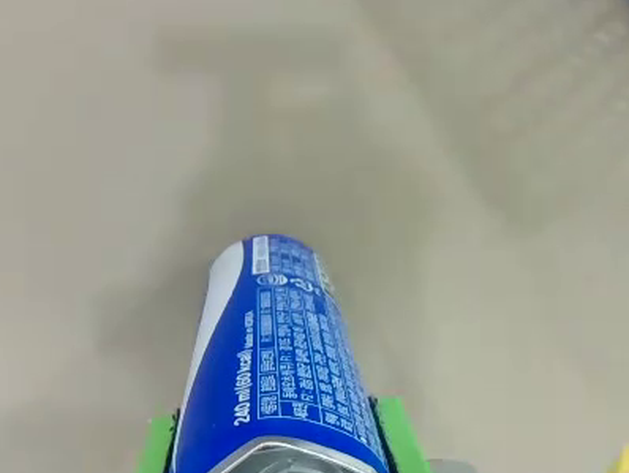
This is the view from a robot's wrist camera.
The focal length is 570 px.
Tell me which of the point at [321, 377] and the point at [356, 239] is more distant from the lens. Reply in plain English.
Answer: Probably the point at [356, 239].
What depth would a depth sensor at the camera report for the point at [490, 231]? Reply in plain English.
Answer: The depth is 26.7cm.
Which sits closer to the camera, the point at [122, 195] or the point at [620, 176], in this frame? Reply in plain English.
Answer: The point at [122, 195], it seems.
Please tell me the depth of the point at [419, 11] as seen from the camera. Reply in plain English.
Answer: It's about 24.6cm away.
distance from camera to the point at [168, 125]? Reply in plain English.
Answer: Somewhere near 23.4cm.
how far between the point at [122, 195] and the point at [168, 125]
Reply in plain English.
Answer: ~3.6cm
